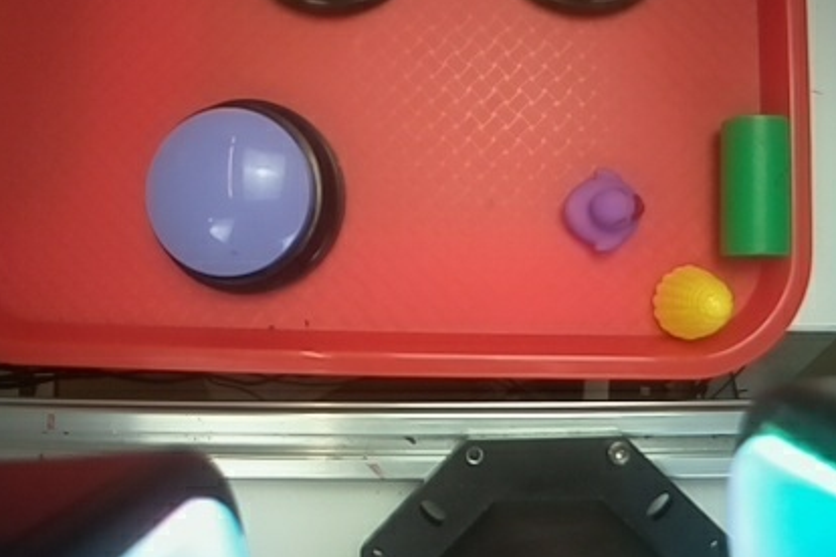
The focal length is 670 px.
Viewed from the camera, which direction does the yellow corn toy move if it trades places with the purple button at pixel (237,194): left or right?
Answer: left
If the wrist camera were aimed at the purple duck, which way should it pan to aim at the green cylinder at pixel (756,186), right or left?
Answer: right
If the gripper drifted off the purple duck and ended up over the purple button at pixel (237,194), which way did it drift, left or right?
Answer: left
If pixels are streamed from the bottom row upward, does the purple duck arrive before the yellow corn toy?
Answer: no
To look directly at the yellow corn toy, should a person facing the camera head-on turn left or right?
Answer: left
